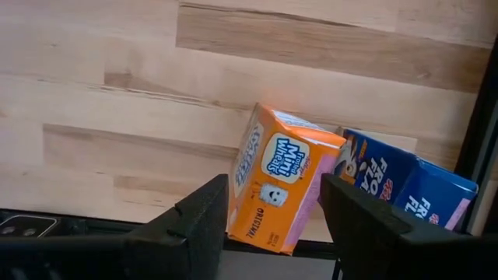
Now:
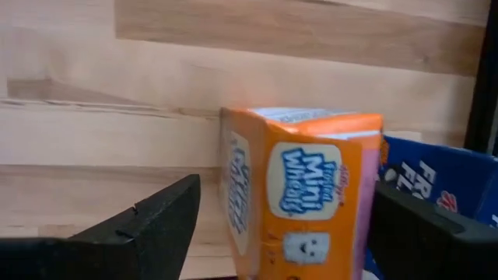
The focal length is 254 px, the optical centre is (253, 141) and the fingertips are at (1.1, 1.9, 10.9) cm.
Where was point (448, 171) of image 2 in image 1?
[393, 165]
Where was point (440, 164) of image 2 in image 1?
[391, 160]
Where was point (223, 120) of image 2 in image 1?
[254, 112]
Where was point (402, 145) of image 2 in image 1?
[375, 145]
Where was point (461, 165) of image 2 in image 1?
[401, 162]
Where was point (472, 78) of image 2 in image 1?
[474, 95]
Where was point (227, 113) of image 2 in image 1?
[258, 107]
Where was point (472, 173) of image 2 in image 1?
[404, 167]
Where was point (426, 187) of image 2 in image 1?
[380, 175]
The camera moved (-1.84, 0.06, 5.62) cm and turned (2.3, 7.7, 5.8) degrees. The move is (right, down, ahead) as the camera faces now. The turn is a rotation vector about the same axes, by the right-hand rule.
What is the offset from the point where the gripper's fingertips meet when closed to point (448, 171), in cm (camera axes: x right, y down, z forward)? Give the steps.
Match in image 1: (393, 165)
Lens distortion: small
Without the rotation = (393, 165) rotated by (-2.3, -7.7, -5.8) degrees = (354, 162)
Shift in x = 354 - 448 = -94 px
Pixels from centre = 354 - 253 = 101 px
Depth = (focal length · move right - pixels from centre · move ahead) / shift = (254 · (-1.84) - 101 · 5.62) / (-94) = (-467.36 - 567.62) / (-94) = -1034.98 / (-94) = 11.0 cm
Right of the camera = (x - centre x) · depth / focal length = (448 - 253) · 11.0 / 254 = 8.4 cm
Down from the camera = (y - centre y) · depth / focal length = (171 - 141) · 11.0 / 254 = 1.3 cm
From the fingertips = (right, down, depth) - fingertips = (8.4, 1.3, 11.0) - (1.1, 1.9, 10.9) = (7.3, -0.6, 0.1) cm
Is that point where the fingertips would close? no
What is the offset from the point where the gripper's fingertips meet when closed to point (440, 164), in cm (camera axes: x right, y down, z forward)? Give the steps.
Match in image 1: (391, 160)
Lens distortion: small
Without the rotation = (391, 160) rotated by (-2.3, -7.7, -5.8) degrees = (352, 157)
Shift in x = 352 - 440 = -88 px
Pixels from centre = 352 - 253 = 99 px
Depth = (focal length · move right - pixels from centre · move ahead) / shift = (254 · (-1.84) - 99 · 5.62) / (-88) = (-467.36 - 556.38) / (-88) = -1023.74 / (-88) = 11.6 cm
Right of the camera ≈ 8.7 cm
Down from the camera ≈ 1.1 cm
From the fingertips = (right, down, depth) - fingertips = (8.7, 1.1, 11.6) - (1.1, 1.9, 10.9) = (7.6, -0.8, 0.7) cm
Is that point where the fingertips would close? no
